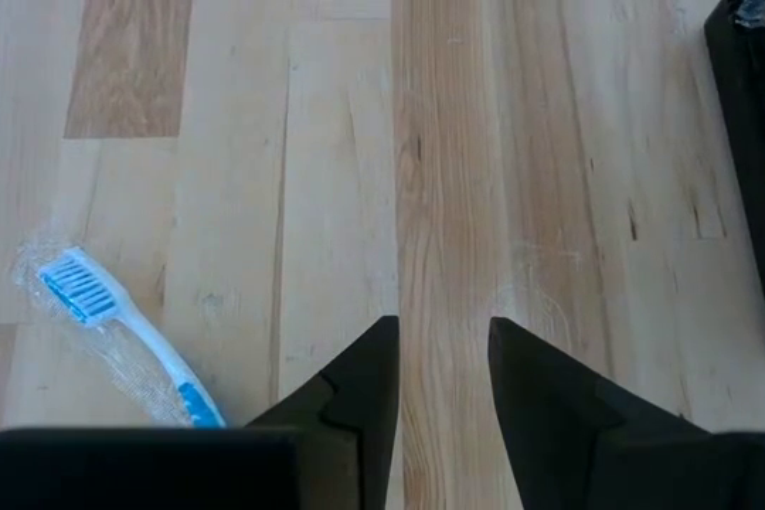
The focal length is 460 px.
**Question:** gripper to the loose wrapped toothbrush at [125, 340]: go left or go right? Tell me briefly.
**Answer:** Going by the photo, left.

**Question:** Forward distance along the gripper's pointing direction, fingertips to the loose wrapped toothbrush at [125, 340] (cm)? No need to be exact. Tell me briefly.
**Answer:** 5 cm more.

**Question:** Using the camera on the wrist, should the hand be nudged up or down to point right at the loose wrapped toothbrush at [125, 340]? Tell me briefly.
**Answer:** It's down.

